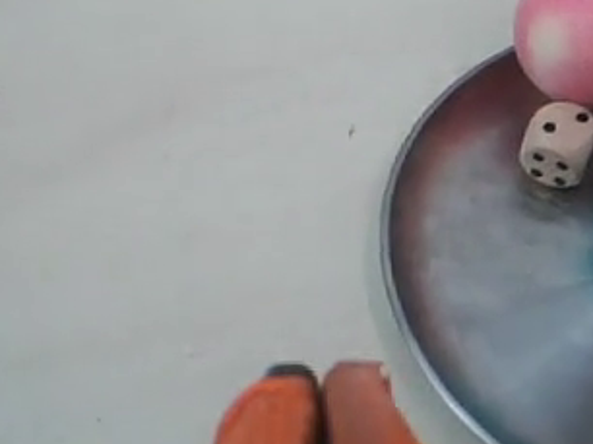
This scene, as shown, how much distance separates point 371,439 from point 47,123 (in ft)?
1.403

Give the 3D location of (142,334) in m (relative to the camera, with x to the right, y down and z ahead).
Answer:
(-0.067, 0.049, 0.418)

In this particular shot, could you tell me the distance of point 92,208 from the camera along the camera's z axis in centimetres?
46.0

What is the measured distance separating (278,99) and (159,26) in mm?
91

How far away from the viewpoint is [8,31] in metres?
0.539

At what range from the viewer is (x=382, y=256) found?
1.342 ft

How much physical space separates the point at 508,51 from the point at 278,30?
12.7cm

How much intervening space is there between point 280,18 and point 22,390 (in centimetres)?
24.1

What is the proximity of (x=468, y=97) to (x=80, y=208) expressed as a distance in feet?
0.638

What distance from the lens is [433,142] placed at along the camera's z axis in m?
0.447

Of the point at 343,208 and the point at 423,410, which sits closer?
the point at 423,410

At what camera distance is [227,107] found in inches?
19.27

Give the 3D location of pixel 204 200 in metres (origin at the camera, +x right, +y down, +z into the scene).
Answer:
(-0.044, -0.010, 0.456)

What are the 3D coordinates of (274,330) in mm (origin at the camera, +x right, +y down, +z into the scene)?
(-10, 46, 412)

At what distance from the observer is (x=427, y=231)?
16.84 inches

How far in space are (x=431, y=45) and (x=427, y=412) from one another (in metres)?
0.206

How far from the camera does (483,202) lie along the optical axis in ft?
1.431

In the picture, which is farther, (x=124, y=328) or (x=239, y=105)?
(x=239, y=105)

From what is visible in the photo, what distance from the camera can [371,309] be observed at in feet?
1.355

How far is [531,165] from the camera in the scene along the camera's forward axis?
0.433 meters

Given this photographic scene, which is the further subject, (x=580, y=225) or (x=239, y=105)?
(x=239, y=105)
